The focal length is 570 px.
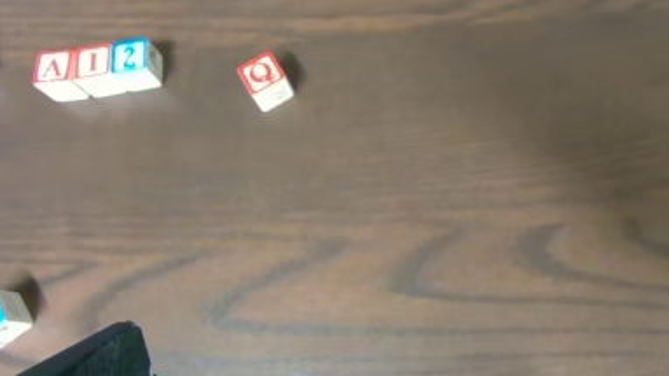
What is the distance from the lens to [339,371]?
0.403 m

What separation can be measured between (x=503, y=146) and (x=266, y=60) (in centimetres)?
19.9

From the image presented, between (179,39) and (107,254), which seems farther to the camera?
(179,39)

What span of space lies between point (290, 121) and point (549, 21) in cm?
23.3

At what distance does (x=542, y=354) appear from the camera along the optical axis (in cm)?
37.9

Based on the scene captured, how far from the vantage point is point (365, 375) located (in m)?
0.399

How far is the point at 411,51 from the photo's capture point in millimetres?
470

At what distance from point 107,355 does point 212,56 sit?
439 millimetres

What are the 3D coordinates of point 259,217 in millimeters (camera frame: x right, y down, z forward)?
(-56, 22, 448)

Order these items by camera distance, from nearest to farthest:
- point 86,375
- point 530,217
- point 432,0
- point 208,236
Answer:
point 86,375 < point 530,217 < point 208,236 < point 432,0

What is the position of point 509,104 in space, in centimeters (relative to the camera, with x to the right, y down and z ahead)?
(14.0, -6.7, 43.9)

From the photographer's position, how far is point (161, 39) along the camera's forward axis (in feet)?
1.701

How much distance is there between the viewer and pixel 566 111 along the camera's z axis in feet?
1.404

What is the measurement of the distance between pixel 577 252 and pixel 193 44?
0.364m

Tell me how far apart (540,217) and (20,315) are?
15.10 inches

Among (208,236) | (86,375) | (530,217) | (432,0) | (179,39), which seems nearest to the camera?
(86,375)

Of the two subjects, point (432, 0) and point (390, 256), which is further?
point (432, 0)

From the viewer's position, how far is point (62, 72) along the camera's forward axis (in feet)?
1.598

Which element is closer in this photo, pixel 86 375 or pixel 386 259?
pixel 86 375

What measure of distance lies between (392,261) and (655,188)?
8.09 inches

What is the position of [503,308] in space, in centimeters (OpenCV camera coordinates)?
(12.0, 8.5, 39.3)

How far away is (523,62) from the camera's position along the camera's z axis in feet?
1.470

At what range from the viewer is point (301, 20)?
0.499 m
